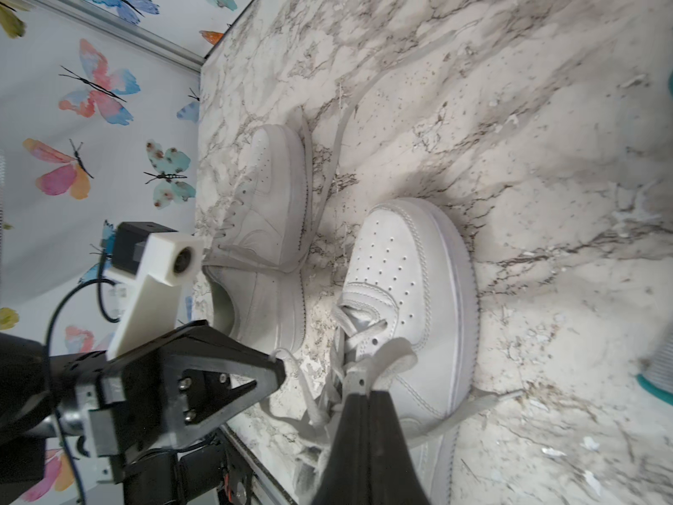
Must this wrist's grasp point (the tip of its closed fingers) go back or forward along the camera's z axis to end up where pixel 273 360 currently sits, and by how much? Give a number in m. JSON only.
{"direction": "forward", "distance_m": 0.104}

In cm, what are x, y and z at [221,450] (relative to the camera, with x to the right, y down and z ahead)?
(-19.6, 31.7, 50.7)

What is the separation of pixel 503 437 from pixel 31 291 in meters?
0.820

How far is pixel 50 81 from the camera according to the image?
1.980 feet

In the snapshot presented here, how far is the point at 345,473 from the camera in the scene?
0.062 meters

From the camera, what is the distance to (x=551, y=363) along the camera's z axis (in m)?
0.167

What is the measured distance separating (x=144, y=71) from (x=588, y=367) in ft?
3.013

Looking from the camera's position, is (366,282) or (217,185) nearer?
(366,282)

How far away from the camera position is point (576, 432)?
0.157 meters

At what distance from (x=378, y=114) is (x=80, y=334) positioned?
2.438 ft

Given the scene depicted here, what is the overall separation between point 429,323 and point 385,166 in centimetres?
15.1

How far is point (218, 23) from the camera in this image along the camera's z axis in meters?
0.616

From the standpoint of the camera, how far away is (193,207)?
2.544ft

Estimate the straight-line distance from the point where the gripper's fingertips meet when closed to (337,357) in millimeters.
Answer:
102

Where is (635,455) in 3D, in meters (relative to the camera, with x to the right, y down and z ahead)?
(0.158, 0.100, 0.136)

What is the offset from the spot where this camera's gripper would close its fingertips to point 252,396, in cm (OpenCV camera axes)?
(-6.4, 3.9, 9.9)

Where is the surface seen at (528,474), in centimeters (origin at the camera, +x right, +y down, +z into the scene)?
(12.7, 13.5, 17.5)

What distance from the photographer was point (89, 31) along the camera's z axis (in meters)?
0.631

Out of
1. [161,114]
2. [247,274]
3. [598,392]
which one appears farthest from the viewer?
[161,114]

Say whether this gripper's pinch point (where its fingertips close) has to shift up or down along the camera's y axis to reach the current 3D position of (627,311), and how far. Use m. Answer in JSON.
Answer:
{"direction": "up", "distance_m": 0.020}

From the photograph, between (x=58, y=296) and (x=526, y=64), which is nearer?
(x=526, y=64)

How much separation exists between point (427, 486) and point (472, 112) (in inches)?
9.97

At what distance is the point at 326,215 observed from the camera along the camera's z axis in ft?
1.112

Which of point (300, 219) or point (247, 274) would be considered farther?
point (300, 219)

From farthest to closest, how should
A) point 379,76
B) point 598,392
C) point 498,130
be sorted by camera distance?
point 379,76, point 498,130, point 598,392

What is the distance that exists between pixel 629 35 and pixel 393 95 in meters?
0.168

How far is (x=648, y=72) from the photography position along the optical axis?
0.135 meters
